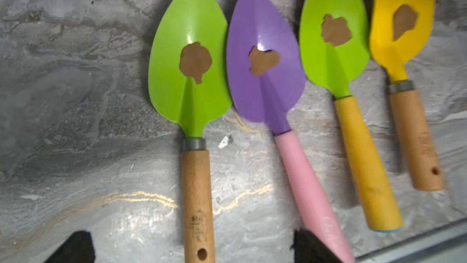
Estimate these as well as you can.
Quick one: tapping the purple trowel seen at (266,72) to move it farther from the green-bladed hand trowel seen at (190,95). right or left side, as seen in the image?
left
Would it be wrong to say the gripper is to the right of the lime-green hand trowel seen at (334,29) in the wrist camera image?
yes
Coming at the green-bladed hand trowel seen at (190,95) from the side opposite the lime-green hand trowel seen at (334,29): is that the left or right in the camera image?
left
Scanning the photo from top to bottom, which of the lime-green hand trowel seen at (334,29) or the purple trowel seen at (266,72) would you reach last?
the purple trowel
If the purple trowel seen at (266,72) slid straight toward the gripper, which way would it move across this image, left or right?
left
